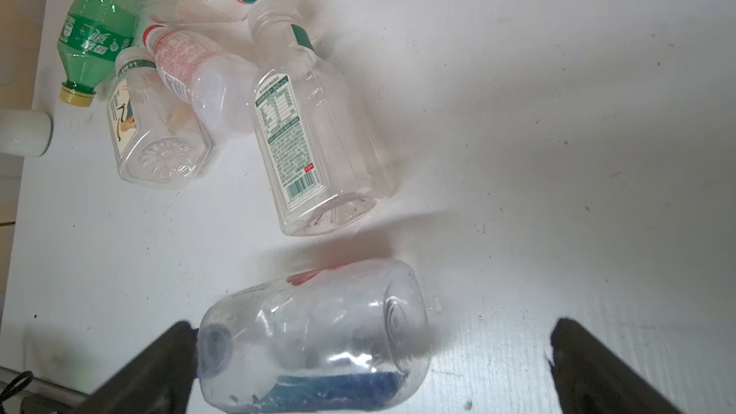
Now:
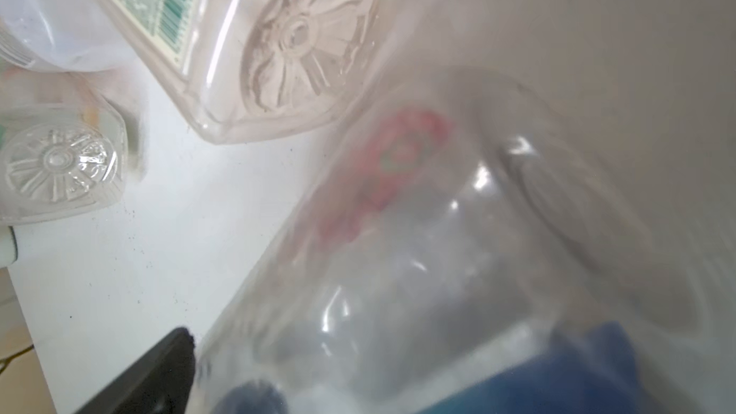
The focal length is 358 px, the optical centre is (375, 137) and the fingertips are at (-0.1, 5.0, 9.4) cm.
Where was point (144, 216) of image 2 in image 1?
[185, 198]
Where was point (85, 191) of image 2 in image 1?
[169, 176]
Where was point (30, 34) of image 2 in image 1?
[207, 111]
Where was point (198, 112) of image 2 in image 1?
[287, 221]
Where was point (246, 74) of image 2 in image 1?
[312, 219]
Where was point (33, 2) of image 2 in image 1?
[221, 104]
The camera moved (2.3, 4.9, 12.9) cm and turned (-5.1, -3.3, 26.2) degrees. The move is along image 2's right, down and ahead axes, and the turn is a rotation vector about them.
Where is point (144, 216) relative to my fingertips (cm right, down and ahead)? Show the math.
Same point in image 1: (185, 198)
Lens distortion: small
With the camera's turn undone = (185, 198) rotated by (5.1, 3.3, -26.2) degrees = (250, 235)
Disparity in x = 250 − 144 = 106 px
Pixels from centre = 250 − 375 = -125 px
Depth = (focal length × move right − pixels from centre × move ahead) ÷ disparity = (358 × 2.3 − (-125) × 12.9) ÷ 106 = (823.4 − (-1612.5)) ÷ 106 = 2435.9 ÷ 106 = 23.0 cm
Right of the camera ≈ -15.0 cm
Down from the camera ≈ 4.7 cm
Offset = (right, down, depth) − fingertips = (-15.0, 4.7, 23.0) − (-0.1, 5.0, 9.4) = (-14.9, -0.3, 13.6) cm
Between the fingers? no
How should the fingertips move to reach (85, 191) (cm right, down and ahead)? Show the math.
Same point in image 1: (169, 176)
Lens distortion: small
With the camera's turn undone = (169, 176) rotated by (5.1, 3.3, -26.2) degrees = (227, 223)
Disparity in x = 227 − 85 = 142 px
Pixels from centre = 227 − 375 = -148 px
Depth = (focal length × move right − pixels from centre × move ahead) ÷ disparity = (358 × 2.3 − (-148) × 12.9) ÷ 142 = (823.4 − (-1909.2)) ÷ 142 = 2732.6 ÷ 142 = 19.2 cm
Right of the camera ≈ -15.7 cm
Down from the camera ≈ 2.7 cm
Offset = (right, down, depth) − fingertips = (-15.7, 2.7, 19.2) − (-0.1, 5.0, 9.4) = (-15.6, -2.3, 9.8) cm
Between the fingers? no
